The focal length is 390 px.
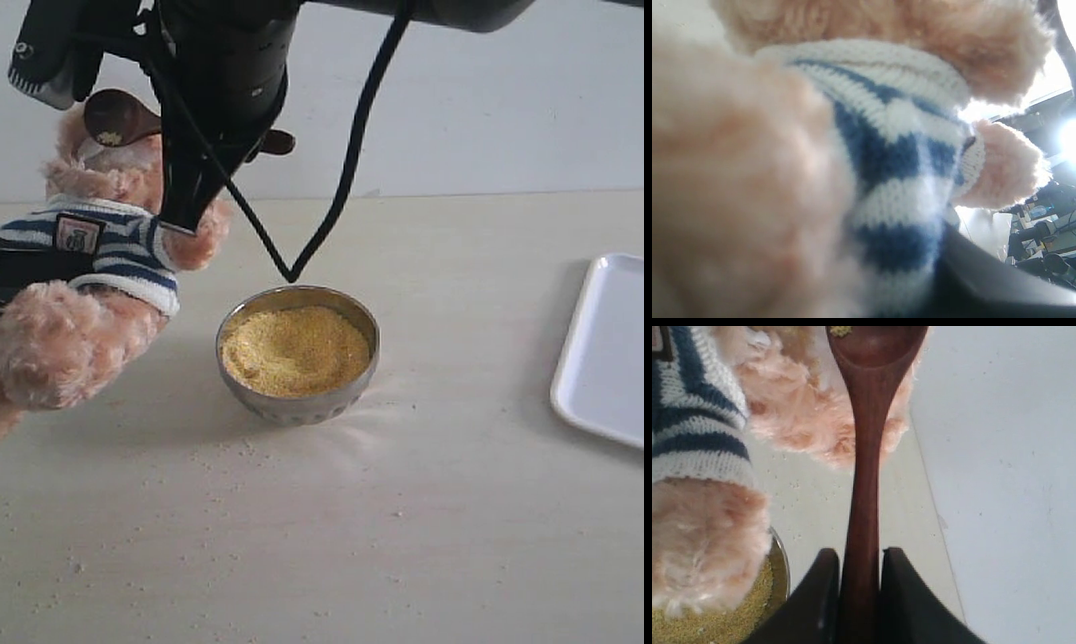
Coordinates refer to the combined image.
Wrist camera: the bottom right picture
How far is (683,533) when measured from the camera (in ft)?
0.43

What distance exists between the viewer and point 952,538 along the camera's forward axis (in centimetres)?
53.0

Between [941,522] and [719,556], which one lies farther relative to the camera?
[941,522]

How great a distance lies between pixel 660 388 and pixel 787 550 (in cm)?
25.6

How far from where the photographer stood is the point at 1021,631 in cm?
50.0

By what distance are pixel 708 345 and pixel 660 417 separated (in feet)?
0.11

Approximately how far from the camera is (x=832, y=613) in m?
0.09

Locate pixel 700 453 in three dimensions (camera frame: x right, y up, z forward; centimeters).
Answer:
(-6.4, 1.3, 15.5)

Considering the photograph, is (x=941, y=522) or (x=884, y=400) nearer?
(x=884, y=400)

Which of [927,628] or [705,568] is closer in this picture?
[927,628]

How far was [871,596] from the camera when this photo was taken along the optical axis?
0.326ft

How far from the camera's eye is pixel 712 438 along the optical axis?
159 millimetres

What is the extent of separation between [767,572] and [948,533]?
284 millimetres

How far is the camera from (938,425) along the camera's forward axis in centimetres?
48.7

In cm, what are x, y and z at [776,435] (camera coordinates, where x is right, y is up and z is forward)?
(-4.1, 2.3, 18.4)

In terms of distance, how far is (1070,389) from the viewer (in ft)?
1.20

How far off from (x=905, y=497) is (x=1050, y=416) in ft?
0.62
